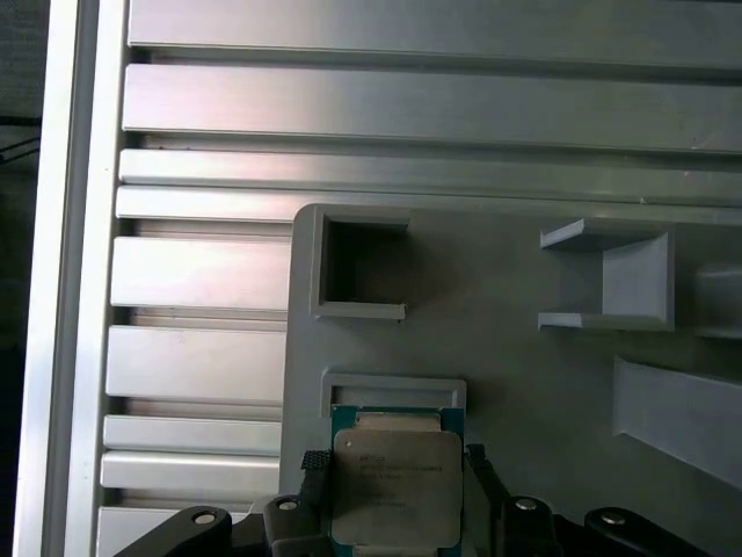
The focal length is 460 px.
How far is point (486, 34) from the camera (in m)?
0.210
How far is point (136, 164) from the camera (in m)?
0.208
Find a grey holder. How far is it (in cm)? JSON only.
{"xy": [634, 269], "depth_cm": 17.5}
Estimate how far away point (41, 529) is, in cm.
20.0
